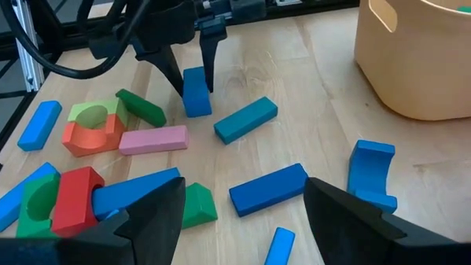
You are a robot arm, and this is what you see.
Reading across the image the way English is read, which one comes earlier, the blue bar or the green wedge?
the green wedge
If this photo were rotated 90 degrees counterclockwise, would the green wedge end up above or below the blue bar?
below
